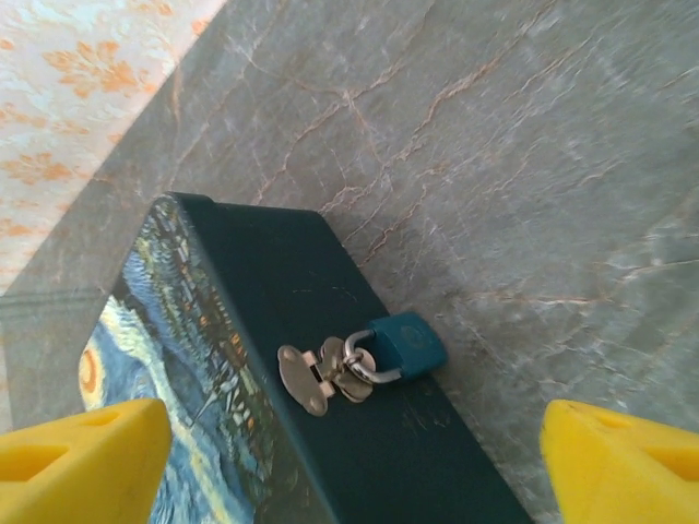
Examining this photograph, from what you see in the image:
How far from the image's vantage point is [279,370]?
0.400ft

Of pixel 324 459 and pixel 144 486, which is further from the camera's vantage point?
pixel 324 459

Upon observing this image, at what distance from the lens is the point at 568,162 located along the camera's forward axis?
0.136 metres

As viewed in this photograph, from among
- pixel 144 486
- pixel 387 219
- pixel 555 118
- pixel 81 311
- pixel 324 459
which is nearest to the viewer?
pixel 144 486

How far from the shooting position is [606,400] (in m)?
0.130

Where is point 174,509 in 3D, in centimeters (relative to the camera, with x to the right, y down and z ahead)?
(-6.4, 9.0, 15.1)

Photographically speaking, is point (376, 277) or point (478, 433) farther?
point (376, 277)

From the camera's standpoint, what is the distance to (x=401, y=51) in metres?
0.174

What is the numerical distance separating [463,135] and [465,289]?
0.187 ft

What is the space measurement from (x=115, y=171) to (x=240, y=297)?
0.285 m

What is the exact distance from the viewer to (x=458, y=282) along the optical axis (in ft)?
0.528

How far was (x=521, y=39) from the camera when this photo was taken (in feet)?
0.472

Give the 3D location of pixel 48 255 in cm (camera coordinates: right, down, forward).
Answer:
(-33.7, -0.3, 46.6)

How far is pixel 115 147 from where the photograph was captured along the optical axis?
1.149 ft

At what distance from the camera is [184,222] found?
5.65 inches

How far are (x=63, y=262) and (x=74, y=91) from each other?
0.699 feet

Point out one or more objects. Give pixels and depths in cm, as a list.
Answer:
- silver hasp (317,378): 13.0 cm
- small teal padlock (407,343): 15.4 cm

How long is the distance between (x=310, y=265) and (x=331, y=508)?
0.291 ft
